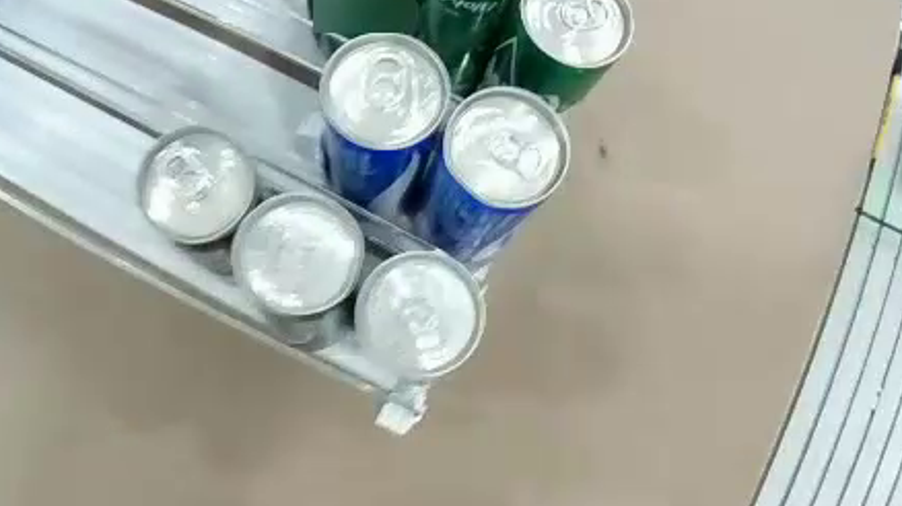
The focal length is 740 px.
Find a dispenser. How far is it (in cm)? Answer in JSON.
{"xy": [91, 50], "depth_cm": 40.6}
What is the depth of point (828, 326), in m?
0.611
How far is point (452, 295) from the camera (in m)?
0.303
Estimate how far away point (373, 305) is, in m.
0.297
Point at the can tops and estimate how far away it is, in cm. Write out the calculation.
Location: (421, 311)
Edges: (373, 272), (466, 354)
Span in the image = √((466 − 373)² + (354 − 272)²) = 124 px
True span ≈ 5.0 cm
Distance = focal length × true span / span in the image = 740 × 5.0 / 124 = 29.8 cm
